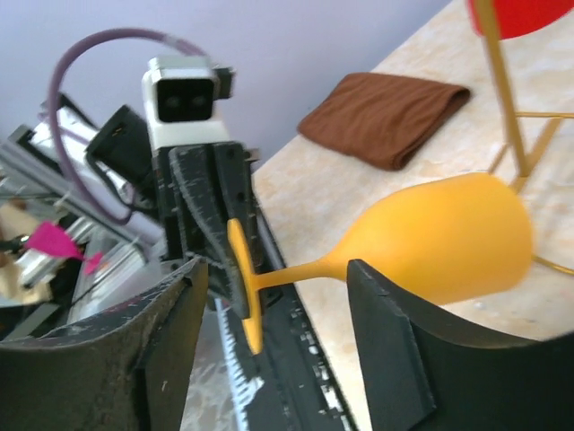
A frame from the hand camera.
camera depth of the point at (386, 216) (centimetres): 20.1
camera range to the point at (180, 115) (centimetres): 25.2
z offset the point at (264, 76) from the point at (551, 298) (centimetres): 40.9
the point at (223, 21) z-depth (centimetres): 64.0
closest between the point at (157, 207) and the point at (247, 233): point at (247, 233)
Euclidean distance the point at (223, 21) to the point at (157, 207) (centimetres): 44.5
